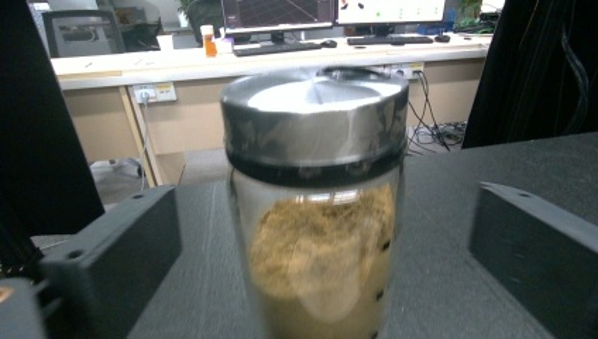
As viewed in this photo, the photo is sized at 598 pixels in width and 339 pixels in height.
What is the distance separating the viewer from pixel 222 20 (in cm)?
200.9

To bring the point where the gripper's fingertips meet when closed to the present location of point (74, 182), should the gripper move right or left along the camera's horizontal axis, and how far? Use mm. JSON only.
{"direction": "left", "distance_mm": 879}

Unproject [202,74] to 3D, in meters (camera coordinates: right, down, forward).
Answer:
(-0.428, -0.424, 1.353)

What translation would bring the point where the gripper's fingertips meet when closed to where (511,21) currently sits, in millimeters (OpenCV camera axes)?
(770, -551, 1003)

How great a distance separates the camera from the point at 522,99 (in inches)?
45.72

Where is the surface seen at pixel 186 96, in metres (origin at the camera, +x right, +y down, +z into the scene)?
(-0.512, -0.333, 1.394)

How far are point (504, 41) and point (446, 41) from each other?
526mm

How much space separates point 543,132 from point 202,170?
1.820 metres

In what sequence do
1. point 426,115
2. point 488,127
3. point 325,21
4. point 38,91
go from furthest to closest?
point 325,21
point 426,115
point 488,127
point 38,91

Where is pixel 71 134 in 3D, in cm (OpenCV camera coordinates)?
(-82.1, -12.6, 109.4)

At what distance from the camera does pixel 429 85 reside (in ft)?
5.169

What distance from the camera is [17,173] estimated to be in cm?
113.3

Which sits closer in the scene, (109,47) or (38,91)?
(38,91)

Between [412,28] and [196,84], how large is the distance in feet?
4.672

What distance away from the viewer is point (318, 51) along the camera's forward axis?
1.560 meters

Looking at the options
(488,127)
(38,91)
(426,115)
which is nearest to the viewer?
(38,91)

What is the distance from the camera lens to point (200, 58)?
4.838 ft

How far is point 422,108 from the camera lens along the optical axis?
162.8 cm

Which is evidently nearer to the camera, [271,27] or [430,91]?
[430,91]

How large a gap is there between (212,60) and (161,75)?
0.812 ft

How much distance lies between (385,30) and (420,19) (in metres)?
0.225

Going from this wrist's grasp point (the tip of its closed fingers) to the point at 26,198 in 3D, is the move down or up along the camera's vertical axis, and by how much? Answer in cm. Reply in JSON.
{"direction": "down", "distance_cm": 10.4}

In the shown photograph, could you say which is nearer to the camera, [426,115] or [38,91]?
[38,91]

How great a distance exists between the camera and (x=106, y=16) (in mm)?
2340

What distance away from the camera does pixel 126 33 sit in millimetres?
2520

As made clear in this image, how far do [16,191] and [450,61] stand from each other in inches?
78.13

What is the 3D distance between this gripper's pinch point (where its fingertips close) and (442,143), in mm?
2314
